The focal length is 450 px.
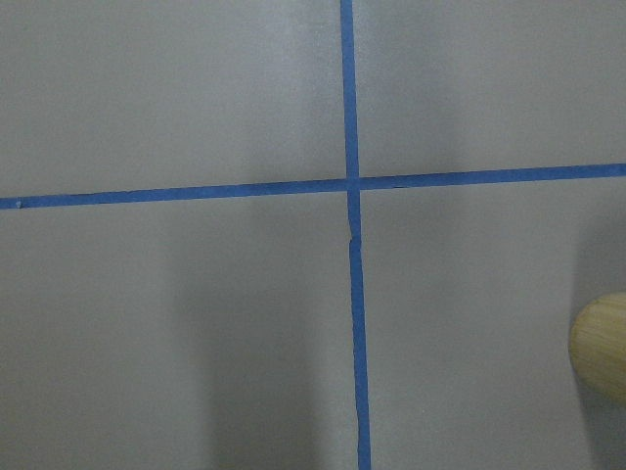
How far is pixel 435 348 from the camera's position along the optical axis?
0.35 metres

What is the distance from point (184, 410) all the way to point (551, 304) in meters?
0.30

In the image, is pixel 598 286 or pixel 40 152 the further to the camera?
pixel 40 152

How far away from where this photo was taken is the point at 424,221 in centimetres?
36.0

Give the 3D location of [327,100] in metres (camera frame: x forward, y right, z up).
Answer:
(0.372, 0.011, 0.110)

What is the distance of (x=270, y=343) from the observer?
36.6cm

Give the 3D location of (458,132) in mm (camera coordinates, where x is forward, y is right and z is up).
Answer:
(362, 115, 81)

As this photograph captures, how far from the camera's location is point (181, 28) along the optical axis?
15.22 inches

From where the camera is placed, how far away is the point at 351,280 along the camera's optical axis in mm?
363

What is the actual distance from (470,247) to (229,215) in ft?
0.64

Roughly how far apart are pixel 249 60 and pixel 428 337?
27.0cm

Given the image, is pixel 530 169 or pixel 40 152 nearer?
pixel 530 169

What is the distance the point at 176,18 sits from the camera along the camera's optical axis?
0.39m

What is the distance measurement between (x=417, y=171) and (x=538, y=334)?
157 mm

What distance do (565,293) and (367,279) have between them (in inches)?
6.00

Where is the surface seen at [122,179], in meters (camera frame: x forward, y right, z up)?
(0.384, -0.162, 0.046)

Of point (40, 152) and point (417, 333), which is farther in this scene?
point (40, 152)

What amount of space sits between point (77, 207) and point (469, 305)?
33.4cm

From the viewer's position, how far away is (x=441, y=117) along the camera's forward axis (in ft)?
1.19

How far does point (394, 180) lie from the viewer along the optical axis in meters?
0.36

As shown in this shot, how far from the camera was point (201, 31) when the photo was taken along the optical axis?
0.39 m
